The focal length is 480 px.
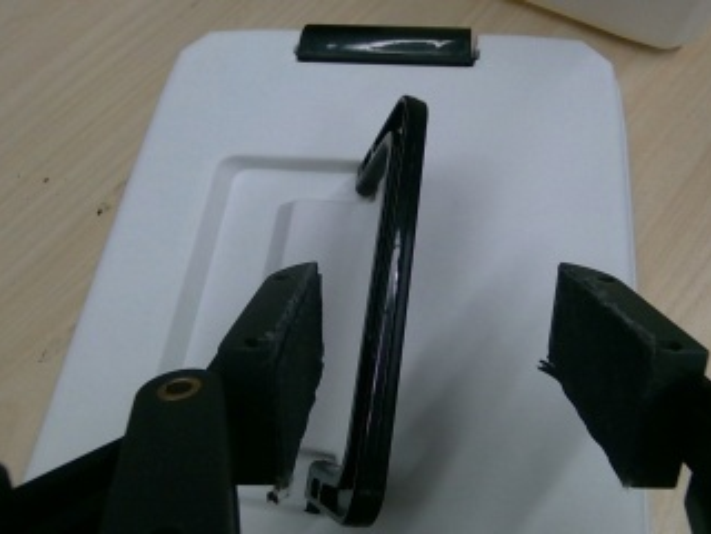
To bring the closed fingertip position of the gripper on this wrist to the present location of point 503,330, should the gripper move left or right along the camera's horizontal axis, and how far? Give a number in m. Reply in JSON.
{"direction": "right", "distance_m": 0.026}

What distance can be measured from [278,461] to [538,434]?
86 mm

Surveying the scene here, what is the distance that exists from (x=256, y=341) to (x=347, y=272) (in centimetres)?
8.1

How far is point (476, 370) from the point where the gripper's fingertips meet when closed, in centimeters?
4.0

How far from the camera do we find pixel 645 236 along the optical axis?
172 mm

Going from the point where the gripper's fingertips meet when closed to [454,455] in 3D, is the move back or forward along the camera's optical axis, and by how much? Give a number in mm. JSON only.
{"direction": "forward", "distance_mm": 22}

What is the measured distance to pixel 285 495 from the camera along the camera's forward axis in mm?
138

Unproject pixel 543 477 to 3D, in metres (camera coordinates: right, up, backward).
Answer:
(0.052, -0.058, -0.128)

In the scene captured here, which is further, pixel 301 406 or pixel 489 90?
pixel 489 90

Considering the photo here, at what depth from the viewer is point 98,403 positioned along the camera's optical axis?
6.09 inches

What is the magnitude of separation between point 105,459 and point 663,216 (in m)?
0.189

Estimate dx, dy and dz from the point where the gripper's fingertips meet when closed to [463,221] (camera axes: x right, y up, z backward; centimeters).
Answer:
(1.6, 2.3, -4.4)

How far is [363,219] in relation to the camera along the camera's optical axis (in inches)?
6.32

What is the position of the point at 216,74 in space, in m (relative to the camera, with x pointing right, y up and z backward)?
(-0.054, 0.075, -0.192)

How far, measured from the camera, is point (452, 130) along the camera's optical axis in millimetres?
168

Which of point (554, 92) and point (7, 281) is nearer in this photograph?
point (554, 92)

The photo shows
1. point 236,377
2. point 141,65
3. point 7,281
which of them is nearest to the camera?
point 236,377

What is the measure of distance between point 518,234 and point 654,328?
8.5 centimetres

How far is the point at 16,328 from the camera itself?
200 mm

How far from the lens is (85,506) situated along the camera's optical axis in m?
0.065

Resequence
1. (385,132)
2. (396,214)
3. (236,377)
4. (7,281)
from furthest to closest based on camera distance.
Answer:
(7,281) → (385,132) → (396,214) → (236,377)

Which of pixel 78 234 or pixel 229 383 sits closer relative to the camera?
pixel 229 383

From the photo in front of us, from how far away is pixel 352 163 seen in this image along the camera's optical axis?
0.554 ft

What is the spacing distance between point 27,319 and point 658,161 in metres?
0.258

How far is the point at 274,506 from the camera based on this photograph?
138mm

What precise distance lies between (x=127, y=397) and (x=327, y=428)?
64 millimetres

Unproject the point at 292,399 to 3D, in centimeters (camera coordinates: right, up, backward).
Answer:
(-1.0, -2.2, -8.1)
